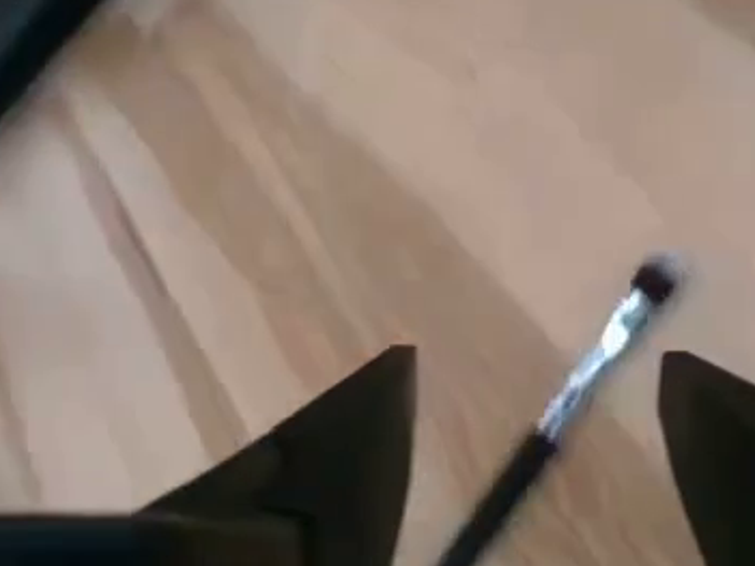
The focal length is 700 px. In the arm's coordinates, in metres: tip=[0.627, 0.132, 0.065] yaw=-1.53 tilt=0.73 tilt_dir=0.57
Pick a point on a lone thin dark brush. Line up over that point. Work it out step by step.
Lone thin dark brush: pixel (588, 375)
Where the gripper would land: (633, 398)
Offset right in the image: about -0.011 m
Offset up in the image: about 0.006 m
Image right, in the arm's axes = (cos(yaw), sin(yaw)) = (cos(-1.53), sin(-1.53)) = (0.041, -0.999)
Image up, in the arm's axes = (-sin(yaw), cos(yaw)) = (0.999, 0.041)
Move = offset right * image right + offset up * image up = -0.011 * (0.041, -0.999) + 0.006 * (0.999, 0.041) = (0.006, 0.011) m
Target = tip + move = (0.627, 0.132) + (0.006, 0.011) = (0.633, 0.143) m
Length of the move = sqrt(0.006^2 + 0.011^2) = 0.013 m
Lined up already (within 0.02 m)? 0.013 < 0.02, so yes
